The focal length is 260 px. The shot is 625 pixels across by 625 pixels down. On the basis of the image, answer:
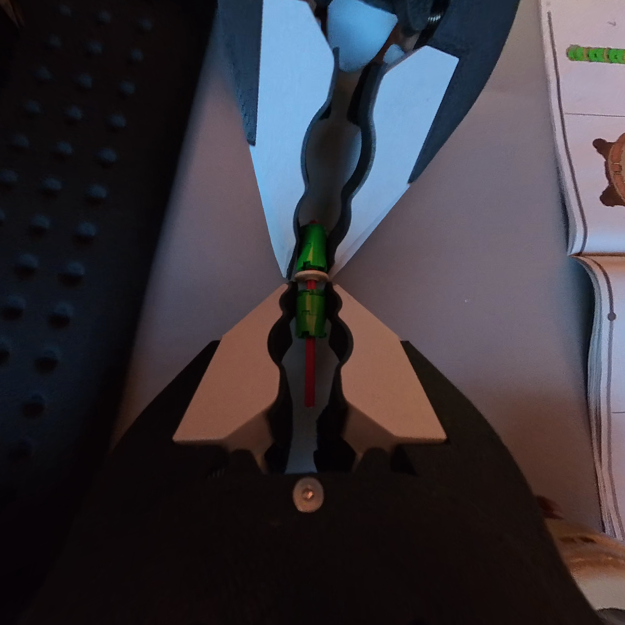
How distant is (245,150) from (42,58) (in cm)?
12.0

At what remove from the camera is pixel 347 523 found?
46 millimetres

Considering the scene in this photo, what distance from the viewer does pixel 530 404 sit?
155 mm

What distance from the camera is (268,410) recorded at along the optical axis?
2.78 inches

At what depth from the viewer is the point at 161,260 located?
0.520 ft

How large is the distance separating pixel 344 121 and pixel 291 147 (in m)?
0.099

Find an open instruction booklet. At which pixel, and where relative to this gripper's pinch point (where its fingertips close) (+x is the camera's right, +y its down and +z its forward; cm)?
[595, 169], offset (18.7, -8.1, 1.9)

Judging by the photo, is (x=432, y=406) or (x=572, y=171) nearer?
(x=432, y=406)

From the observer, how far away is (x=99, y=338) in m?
0.135

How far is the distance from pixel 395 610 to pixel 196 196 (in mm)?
191

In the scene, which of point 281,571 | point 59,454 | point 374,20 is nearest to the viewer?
point 281,571

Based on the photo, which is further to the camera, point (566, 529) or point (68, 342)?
point (68, 342)

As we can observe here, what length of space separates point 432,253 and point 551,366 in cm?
9.8

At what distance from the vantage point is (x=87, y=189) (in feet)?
0.463

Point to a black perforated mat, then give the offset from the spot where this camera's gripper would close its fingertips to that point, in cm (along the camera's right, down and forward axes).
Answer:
[67,202], offset (-12.9, -4.5, -1.4)

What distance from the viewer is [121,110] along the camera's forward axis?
0.485 ft

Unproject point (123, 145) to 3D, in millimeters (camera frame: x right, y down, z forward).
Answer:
(-105, -93, 146)

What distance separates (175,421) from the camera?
0.068m

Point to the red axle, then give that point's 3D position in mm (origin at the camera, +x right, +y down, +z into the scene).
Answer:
(308, 375), at (-2, 30, 123)

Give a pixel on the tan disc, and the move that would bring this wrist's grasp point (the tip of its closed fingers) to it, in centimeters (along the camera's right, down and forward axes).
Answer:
[311,275], offset (0.1, -0.5, -2.4)

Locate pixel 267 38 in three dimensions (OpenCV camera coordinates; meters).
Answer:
(-0.015, -0.088, 0.084)
